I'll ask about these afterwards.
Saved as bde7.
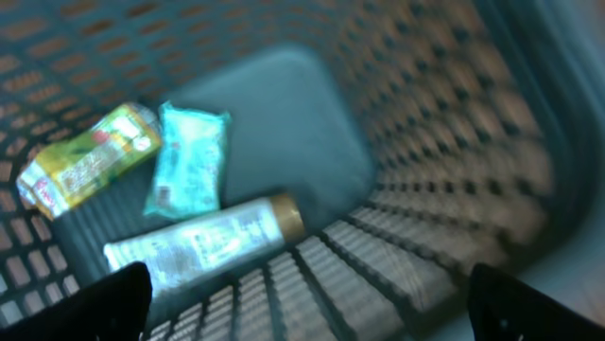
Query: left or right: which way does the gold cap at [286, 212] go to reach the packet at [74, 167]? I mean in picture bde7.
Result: left
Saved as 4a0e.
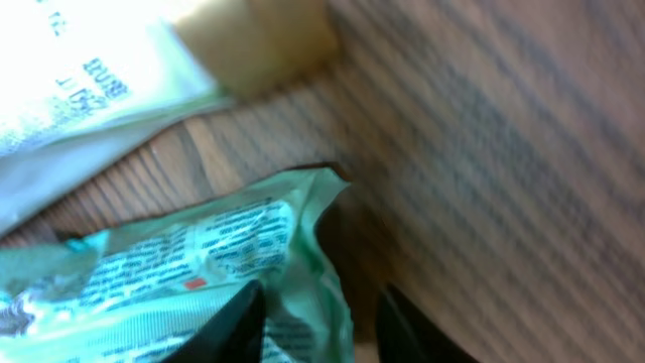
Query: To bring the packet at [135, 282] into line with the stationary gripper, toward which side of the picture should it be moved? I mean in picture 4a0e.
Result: right
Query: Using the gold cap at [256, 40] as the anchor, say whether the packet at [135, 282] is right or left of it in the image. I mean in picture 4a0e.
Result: left
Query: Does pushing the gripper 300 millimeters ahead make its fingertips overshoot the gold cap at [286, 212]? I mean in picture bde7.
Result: yep
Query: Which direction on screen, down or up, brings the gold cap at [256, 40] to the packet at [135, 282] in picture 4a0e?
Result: down
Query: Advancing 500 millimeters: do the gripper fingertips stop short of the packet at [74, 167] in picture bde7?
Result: nope
